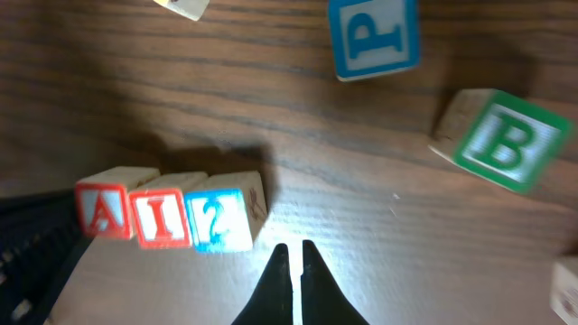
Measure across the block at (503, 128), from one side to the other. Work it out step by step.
Actual size ≈ 3.0 cm
Edges: (482, 176), (518, 98)
Apparent size = √((518 − 482)² + (176 − 98)²) = 86 px
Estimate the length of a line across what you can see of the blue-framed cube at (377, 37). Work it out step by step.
Actual size ≈ 3.1 cm
Edges: (331, 41), (418, 34)
Apparent size = √((418 − 331)² + (41 − 34)²) = 87 px
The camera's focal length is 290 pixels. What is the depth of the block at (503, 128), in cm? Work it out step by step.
Distance = focal length × actual size / apparent size = 290 × 3.0 / 86 = 10.1 cm
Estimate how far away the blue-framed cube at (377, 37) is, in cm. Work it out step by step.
Distance = focal length × actual size / apparent size = 290 × 3.1 / 87 = 10.3 cm
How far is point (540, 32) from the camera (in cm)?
12.2
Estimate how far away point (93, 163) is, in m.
0.177
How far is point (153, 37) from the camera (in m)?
0.153
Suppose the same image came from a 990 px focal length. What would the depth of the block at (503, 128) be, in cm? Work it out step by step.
Distance = focal length × actual size / apparent size = 990 × 3.0 / 86 = 34.5 cm
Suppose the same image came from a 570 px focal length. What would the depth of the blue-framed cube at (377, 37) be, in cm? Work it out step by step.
Distance = focal length × actual size / apparent size = 570 × 3.1 / 87 = 20.3 cm
